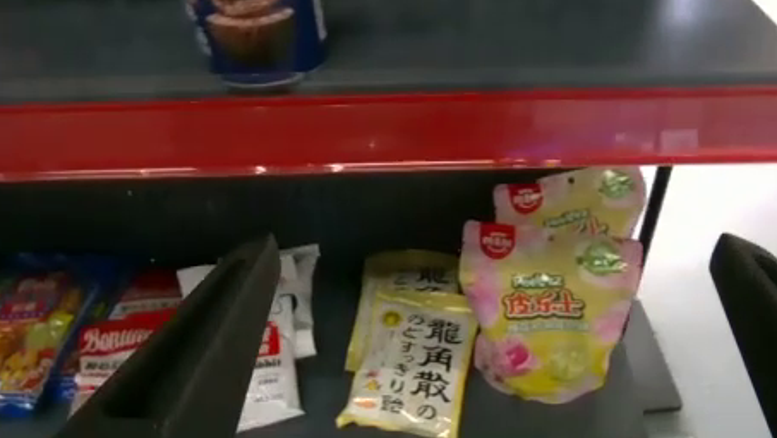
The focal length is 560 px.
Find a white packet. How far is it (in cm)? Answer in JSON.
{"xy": [273, 404], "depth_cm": 61.4}
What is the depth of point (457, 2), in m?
0.367
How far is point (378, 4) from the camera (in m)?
0.370
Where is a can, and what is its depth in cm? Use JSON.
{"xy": [251, 0], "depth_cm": 26.5}
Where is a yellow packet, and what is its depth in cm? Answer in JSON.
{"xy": [414, 366], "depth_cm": 63.4}
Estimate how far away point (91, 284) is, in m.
0.730
